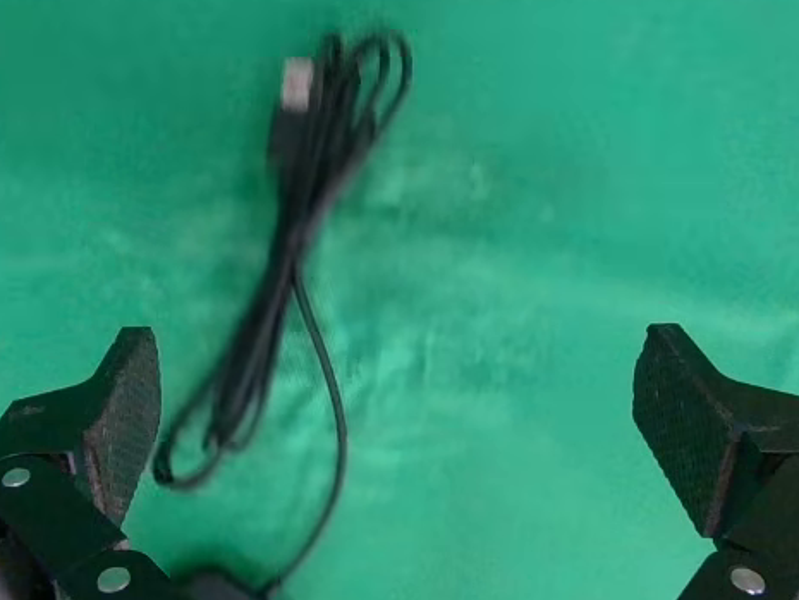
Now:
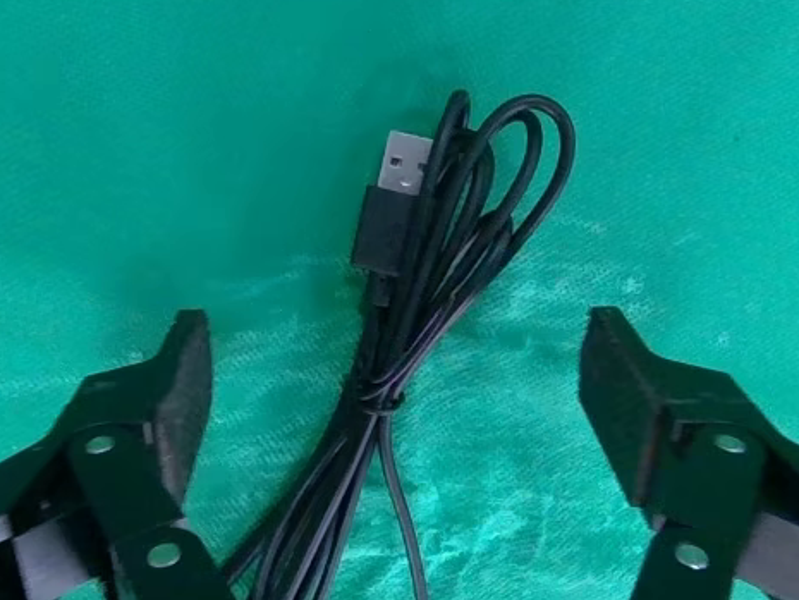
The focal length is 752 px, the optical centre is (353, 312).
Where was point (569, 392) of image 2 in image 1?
[436, 254]
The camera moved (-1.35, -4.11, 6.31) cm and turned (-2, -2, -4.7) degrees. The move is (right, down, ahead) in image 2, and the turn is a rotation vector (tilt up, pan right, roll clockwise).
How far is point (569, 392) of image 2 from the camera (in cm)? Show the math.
In image 1: (436, 254)
Lens distortion: small
Corrected for the turn = (436, 254) rotated by (2, 2, 4.7) degrees = (469, 235)
Parallax in y = 235 - 392 = -157 px
Pixels from centre = 235 - 312 = -77 px
Depth = (focal length × move down - pixels from centre × move ahead) / parallax = (752 × (-4.11) - (-77) × 6.31) / (-157) = (-3090.72 - (-485.87)) / (-157) = -2604.85 / (-157) = 16.6 cm
